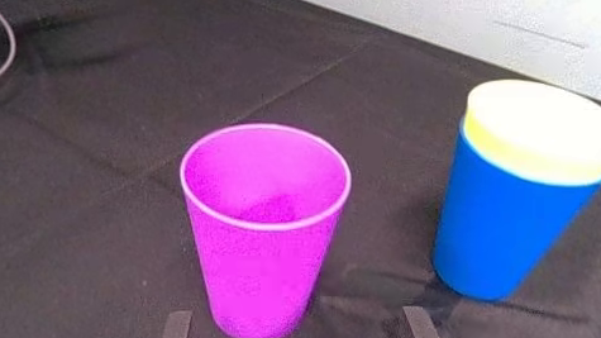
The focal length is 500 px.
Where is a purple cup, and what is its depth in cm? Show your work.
Pixel: (265, 185)
Edge pixels: (253, 124), (298, 322)
Size in the image = sqrt((298 - 253)^2 + (322 - 124)^2) = 203 px
Real size ≈ 8.9 cm
Depth = focal length * real size / size in the image = 500 * 8.9 / 203 = 21.9 cm
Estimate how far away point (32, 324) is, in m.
0.22
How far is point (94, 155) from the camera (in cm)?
32.5
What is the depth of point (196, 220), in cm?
18.0
